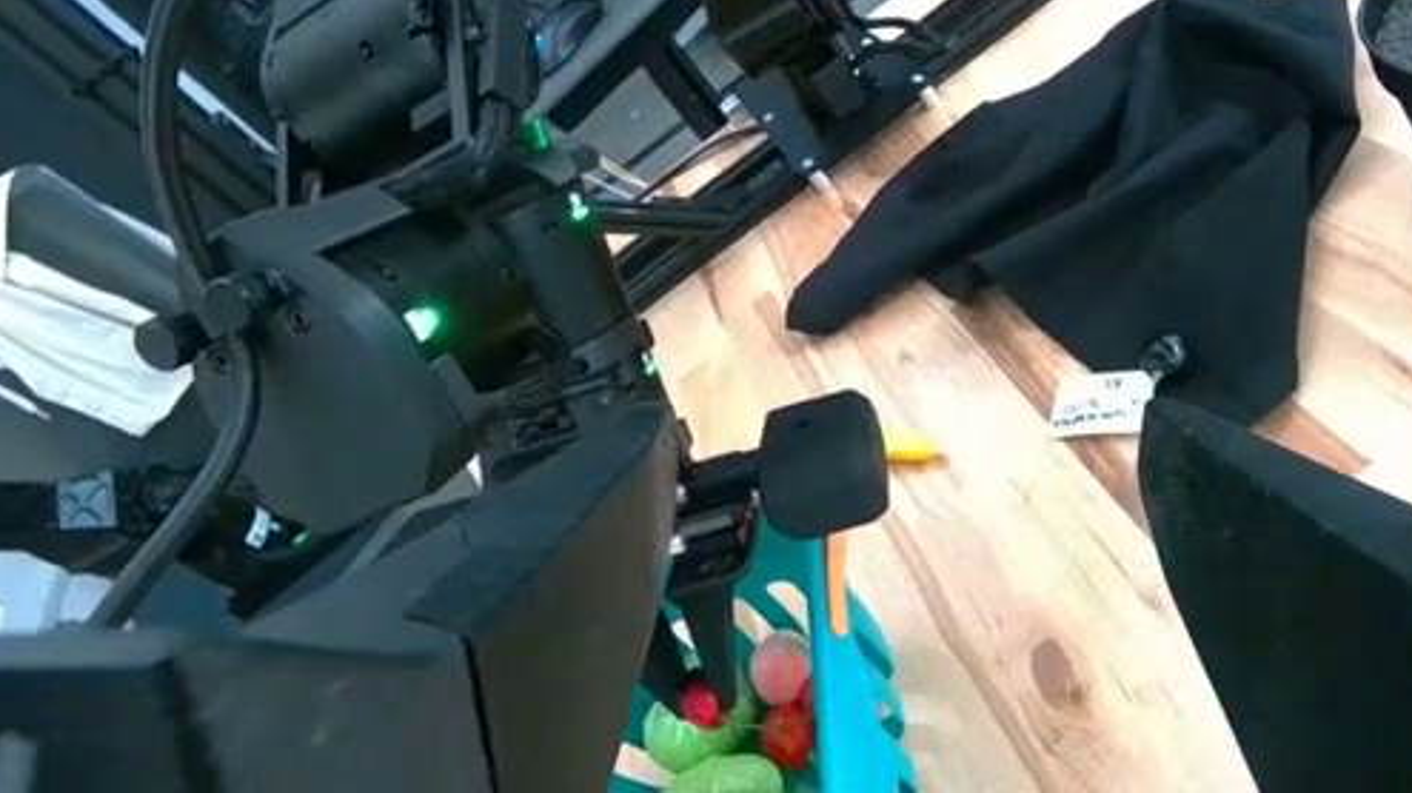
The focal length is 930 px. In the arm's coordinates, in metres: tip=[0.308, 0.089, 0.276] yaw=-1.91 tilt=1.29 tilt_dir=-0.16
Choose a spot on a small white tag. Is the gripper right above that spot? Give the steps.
Small white tag: at (1102, 397)
Going straight down, the gripper lands: below the picture
Gap right in the picture ≈ -0.029 m
Gap up in the picture ≈ 0.242 m
Picture right, in the arm's axes = (cos(yaw), sin(yaw)) = (cos(-1.91), sin(-1.91)) = (-0.333, -0.943)
Picture up, in the arm's axes = (-sin(yaw), cos(yaw)) = (0.943, -0.333)
Move = gap right × picture right + gap up × picture up = -0.029 × (-0.333, -0.943) + 0.242 × (0.943, -0.333) = (0.238, -0.053) m
New position = tip + move = (0.308, 0.089) + (0.238, -0.053) = (0.546, 0.036) m
Distance to move = √(0.238² + (-0.053)²) = 0.244 m
Lined up (within 0.02 m)? 0.244 ≥ 0.02, so no
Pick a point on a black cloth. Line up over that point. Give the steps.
Black cloth: at (1113, 195)
Going straight down, the gripper lands: below the picture
Gap right in the picture ≈ 0.014 m
Gap up in the picture ≈ 0.340 m
Picture right, in the arm's axes = (cos(yaw), sin(yaw)) = (cos(-1.91), sin(-1.91)) = (-0.333, -0.943)
Picture up, in the arm's axes = (-sin(yaw), cos(yaw)) = (0.943, -0.333)
Move = gap right × picture right + gap up × picture up = 0.014 × (-0.333, -0.943) + 0.340 × (0.943, -0.333) = (0.316, -0.126) m
New position = tip + move = (0.308, 0.089) + (0.316, -0.126) = (0.624, -0.037) m
Distance to move = √(0.316² + (-0.126)²) = 0.340 m
Lined up before moving (within 0.02 m)? 0.340 ≥ 0.02, so no
